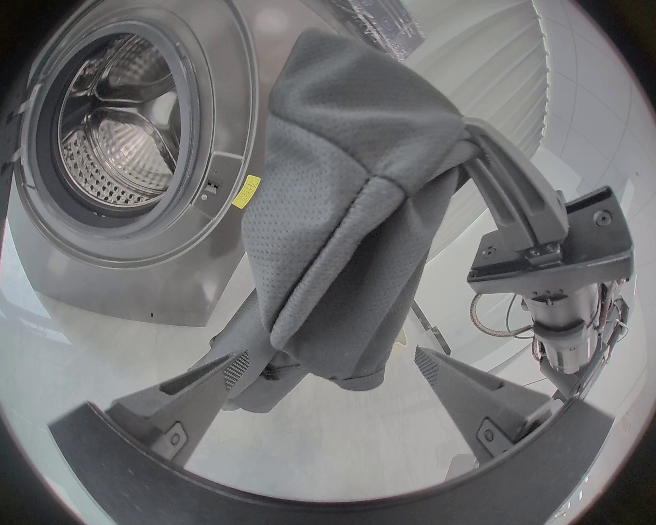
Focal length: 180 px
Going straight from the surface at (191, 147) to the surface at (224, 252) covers 183 mm.
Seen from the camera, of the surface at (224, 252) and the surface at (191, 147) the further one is the surface at (224, 252).
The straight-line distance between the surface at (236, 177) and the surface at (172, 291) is 290 mm.
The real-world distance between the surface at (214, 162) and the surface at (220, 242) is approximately 133 mm.
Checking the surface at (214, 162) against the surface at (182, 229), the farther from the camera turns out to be the surface at (182, 229).
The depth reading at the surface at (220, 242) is 273 mm.
